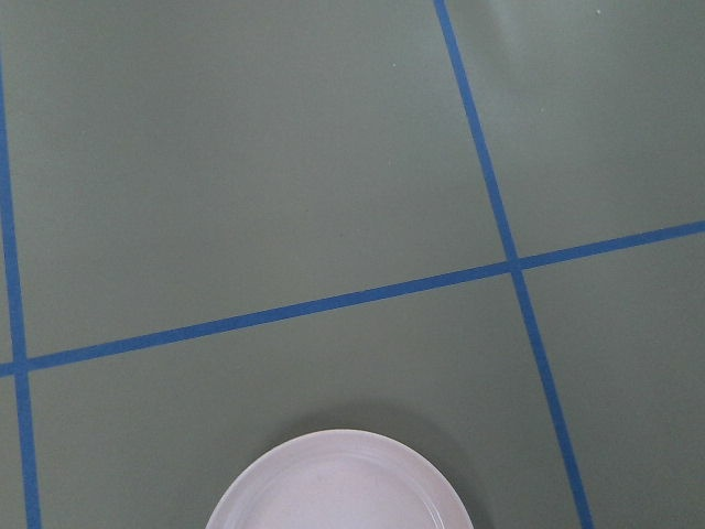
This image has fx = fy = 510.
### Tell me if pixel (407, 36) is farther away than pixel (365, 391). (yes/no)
yes

